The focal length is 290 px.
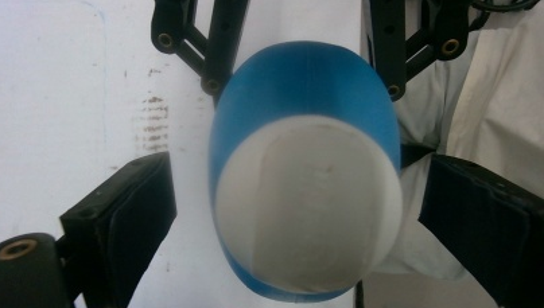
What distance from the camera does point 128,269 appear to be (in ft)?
0.285

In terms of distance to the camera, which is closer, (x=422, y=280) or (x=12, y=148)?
(x=12, y=148)

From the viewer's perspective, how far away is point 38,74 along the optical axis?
348 mm

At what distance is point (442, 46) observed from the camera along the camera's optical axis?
0.278 feet

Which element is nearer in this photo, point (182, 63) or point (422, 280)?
point (182, 63)

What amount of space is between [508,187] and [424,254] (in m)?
0.438

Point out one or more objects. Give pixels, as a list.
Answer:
- white cap [307, 202]

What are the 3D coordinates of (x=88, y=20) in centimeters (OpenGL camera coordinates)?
(-22.0, 15.9, -34.6)

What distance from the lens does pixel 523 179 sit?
379mm

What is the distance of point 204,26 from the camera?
34.3 centimetres

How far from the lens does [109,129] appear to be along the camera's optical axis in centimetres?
34.7

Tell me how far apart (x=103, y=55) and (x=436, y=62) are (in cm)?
45.9

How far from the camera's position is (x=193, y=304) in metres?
0.345

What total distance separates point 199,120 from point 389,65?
0.283 metres

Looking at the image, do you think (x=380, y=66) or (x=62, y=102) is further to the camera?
(x=62, y=102)

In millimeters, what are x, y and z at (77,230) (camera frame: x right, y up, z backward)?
(-49, -19, -73)

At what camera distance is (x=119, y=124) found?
1.136 ft

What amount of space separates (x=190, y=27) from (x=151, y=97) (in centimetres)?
28.2
